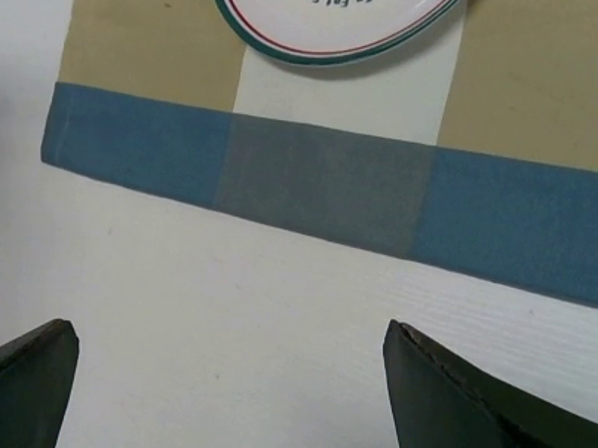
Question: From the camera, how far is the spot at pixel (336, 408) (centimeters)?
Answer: Around 34.1cm.

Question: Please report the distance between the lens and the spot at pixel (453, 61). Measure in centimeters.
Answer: Estimated at 33.2cm.

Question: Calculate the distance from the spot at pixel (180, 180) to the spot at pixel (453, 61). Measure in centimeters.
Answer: 19.4cm or so.

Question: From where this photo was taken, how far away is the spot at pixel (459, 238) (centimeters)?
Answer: Maybe 32.0cm.

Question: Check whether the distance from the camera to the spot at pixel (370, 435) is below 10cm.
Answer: No

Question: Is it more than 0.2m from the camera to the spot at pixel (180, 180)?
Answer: Yes

